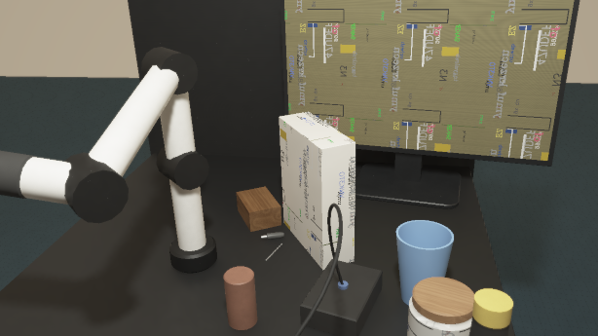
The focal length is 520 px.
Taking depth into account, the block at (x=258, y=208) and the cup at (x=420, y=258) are 35.5 cm apart.
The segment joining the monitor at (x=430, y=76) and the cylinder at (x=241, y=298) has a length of 58.4 cm.
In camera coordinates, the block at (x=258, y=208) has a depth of 99.0 cm.
